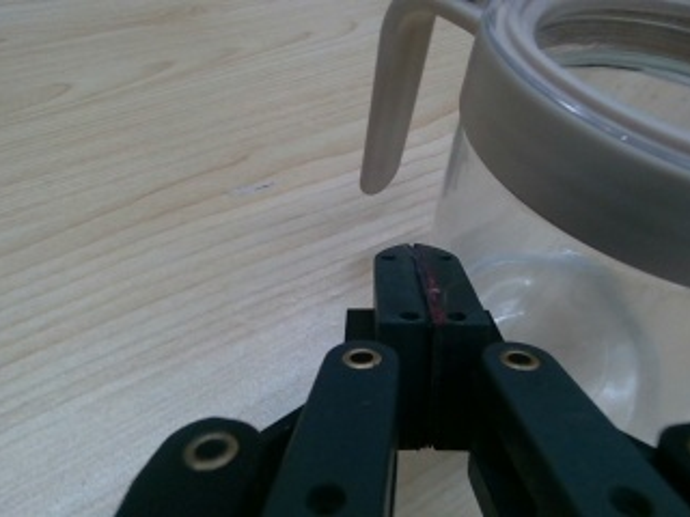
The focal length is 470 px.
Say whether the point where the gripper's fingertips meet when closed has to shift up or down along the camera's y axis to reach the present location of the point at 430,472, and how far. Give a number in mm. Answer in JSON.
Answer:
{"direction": "down", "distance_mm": 48}

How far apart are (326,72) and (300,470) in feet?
0.77

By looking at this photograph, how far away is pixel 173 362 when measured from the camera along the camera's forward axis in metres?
0.14

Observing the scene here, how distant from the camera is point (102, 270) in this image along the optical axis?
0.510 feet

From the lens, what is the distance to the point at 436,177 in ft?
0.64

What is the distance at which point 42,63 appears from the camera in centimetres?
24.0

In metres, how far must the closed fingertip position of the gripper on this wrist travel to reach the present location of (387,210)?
0.07

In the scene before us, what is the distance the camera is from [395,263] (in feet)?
0.35

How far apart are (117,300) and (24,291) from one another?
0.096 ft

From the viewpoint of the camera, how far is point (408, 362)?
3.19 inches

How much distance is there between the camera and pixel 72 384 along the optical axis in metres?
0.13

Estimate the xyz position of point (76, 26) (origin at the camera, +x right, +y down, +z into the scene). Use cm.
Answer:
(-15.1, -13.1, 26.8)

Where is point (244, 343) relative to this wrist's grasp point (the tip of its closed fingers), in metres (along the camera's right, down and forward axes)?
(-0.045, 0.019, 0.028)

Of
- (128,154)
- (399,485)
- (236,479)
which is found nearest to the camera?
(236,479)

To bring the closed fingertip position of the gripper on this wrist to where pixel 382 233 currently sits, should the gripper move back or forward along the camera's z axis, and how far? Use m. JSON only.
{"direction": "forward", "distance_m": 0.060}

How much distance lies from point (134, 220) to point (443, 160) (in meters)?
0.13

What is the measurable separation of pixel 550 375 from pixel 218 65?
0.24 meters

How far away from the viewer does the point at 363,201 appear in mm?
183

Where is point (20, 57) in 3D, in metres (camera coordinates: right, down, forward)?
(-0.165, -0.103, 0.243)

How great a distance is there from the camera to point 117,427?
0.12 metres

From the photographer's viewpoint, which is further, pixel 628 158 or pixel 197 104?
pixel 197 104

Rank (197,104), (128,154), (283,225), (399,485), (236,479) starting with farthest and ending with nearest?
(197,104), (128,154), (283,225), (399,485), (236,479)

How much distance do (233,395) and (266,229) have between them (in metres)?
0.06

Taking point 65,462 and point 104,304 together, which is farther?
point 104,304

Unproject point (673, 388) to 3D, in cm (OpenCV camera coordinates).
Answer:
(8.9, 3.5, 12.2)

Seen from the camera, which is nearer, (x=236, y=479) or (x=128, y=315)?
(x=236, y=479)

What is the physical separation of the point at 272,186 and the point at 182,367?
8.1 cm
